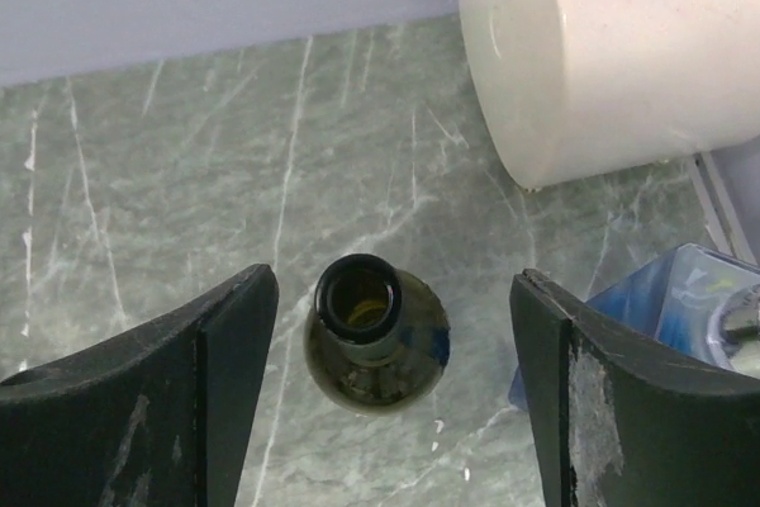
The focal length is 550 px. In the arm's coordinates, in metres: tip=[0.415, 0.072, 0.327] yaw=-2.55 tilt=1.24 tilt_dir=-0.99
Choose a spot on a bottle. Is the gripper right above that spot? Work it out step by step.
Bottle: pixel (375, 333)
Spot straight below the gripper: (395, 301)
Offset right in the picture ≈ -0.006 m
Offset up in the picture ≈ -0.011 m
Picture right, in the arm's axes = (cos(yaw), sin(yaw)) = (cos(-2.55), sin(-2.55)) = (-0.830, -0.558)
Picture up, in the arm's axes = (-sin(yaw), cos(yaw)) = (0.558, -0.830)
Move = offset right × picture right + offset up × picture up = -0.006 × (-0.830, -0.558) + (-0.011) × (0.558, -0.830) = (-0.001, 0.012) m
Goal = tip + move = (0.415, 0.072) + (-0.001, 0.012) = (0.414, 0.084) m
Distance to move = √((-0.001)² + 0.012²) = 0.012 m
Lined up (within 0.02 m)? 0.012 < 0.02, so yes
